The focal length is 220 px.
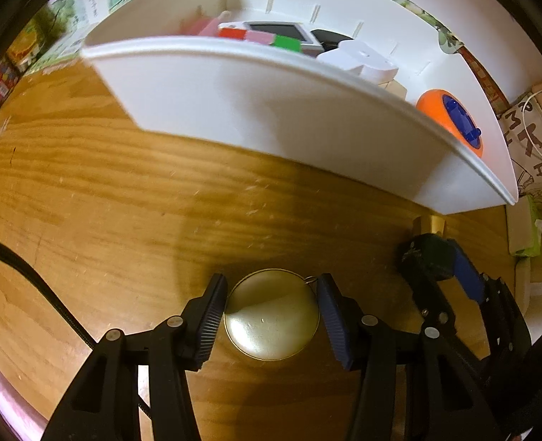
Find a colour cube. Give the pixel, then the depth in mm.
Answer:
(259, 36), 101 mm

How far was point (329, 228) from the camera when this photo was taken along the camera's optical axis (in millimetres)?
142

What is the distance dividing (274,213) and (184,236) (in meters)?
0.057

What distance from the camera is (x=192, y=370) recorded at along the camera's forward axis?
6.1 cm

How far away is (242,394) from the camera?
109 mm

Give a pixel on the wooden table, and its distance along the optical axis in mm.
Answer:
[127,198], 122 mm

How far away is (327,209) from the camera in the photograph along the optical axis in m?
0.145

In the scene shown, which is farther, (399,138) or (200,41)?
(399,138)

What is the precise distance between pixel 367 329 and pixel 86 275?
166 millimetres

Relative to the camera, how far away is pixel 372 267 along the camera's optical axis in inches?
5.61

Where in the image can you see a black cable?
(38, 280)

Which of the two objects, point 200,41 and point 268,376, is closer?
point 200,41

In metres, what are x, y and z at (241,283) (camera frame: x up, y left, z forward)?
(-0.033, 0.016, 0.111)

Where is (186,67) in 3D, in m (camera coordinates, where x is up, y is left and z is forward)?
(0.063, 0.034, 0.069)

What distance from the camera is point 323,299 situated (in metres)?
0.103

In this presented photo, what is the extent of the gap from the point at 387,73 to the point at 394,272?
0.557 feet

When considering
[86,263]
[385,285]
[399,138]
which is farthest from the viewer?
[385,285]

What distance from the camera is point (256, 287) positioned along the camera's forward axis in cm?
10.9

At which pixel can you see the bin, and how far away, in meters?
(270, 102), 0.088 meters

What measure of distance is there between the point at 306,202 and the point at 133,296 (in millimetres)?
128

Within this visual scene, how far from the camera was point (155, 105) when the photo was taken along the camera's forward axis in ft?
0.322

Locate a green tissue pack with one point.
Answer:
(526,231)

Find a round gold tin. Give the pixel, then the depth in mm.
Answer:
(272, 323), 104 mm
